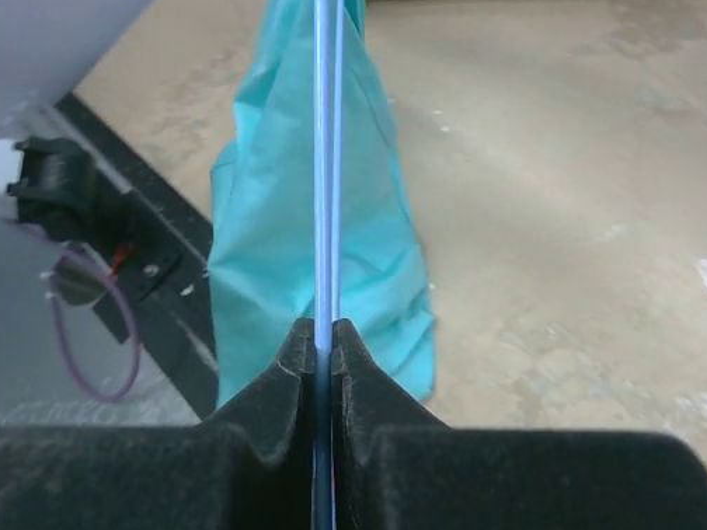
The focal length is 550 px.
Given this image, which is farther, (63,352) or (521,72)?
(63,352)

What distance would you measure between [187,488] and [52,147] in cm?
57.8

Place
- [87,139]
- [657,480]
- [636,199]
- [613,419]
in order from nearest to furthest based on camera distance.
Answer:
[657,480] < [613,419] < [636,199] < [87,139]

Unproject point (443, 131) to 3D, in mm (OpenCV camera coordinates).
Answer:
(91, -135, 562)

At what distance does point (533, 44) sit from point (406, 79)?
132 millimetres

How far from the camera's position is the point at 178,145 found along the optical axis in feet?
2.176

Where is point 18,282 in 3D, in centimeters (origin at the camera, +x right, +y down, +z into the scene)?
(-41.6, 2.2, 66.2)

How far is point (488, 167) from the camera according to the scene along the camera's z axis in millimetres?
536

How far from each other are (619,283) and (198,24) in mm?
598

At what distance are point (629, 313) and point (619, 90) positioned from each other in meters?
0.213

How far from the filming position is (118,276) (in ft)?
2.025

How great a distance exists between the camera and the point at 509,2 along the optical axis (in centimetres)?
58.6

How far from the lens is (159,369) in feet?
1.860

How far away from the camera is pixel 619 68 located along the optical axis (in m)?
0.529

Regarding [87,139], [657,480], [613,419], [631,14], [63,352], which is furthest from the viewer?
[87,139]

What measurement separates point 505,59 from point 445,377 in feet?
1.072

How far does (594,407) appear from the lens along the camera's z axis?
1.462 feet

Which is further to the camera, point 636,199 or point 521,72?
point 521,72

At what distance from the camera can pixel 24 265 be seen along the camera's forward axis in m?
0.669

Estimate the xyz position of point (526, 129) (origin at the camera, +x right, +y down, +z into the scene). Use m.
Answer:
(0.166, -0.130, 0.537)

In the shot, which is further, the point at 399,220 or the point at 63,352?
the point at 63,352

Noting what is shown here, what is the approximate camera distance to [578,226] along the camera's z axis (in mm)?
494

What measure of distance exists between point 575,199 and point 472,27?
0.740ft
